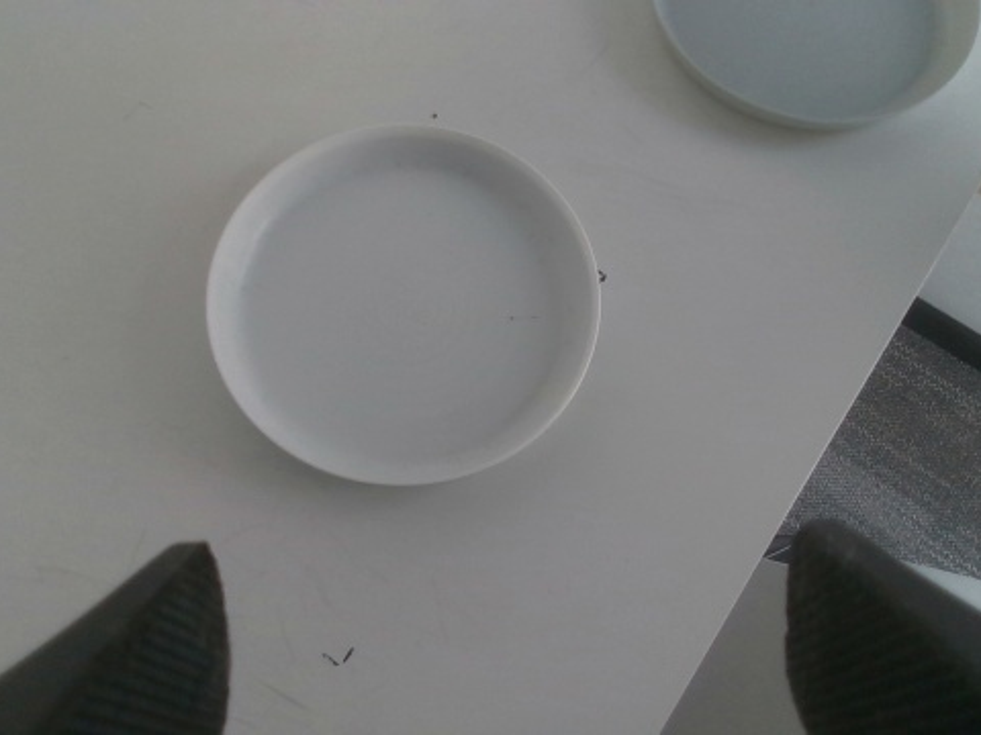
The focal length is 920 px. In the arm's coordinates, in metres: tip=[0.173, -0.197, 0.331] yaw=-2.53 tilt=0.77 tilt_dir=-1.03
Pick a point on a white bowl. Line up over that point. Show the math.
White bowl: pixel (405, 305)
Where the gripper would land: (460, 717)
Gap right in the image: about -0.023 m
Gap up in the image: about 0.180 m
Image right, in the arm's axes = (cos(yaw), sin(yaw)) = (cos(-2.53), sin(-2.53)) = (-0.819, -0.574)
Image up, in the arm's axes = (-sin(yaw), cos(yaw)) = (0.574, -0.819)
Move = gap right * image right + gap up * image up = -0.023 * (-0.819, -0.574) + 0.180 * (0.574, -0.819) = (0.122, -0.134) m
New position = tip + move = (0.173, -0.197) + (0.122, -0.134) = (0.295, -0.331) m
Distance to move = sqrt(0.122^2 + (-0.134)^2) = 0.181 m
Lined up already (within 0.02 m)? 0.181 >= 0.02, so no
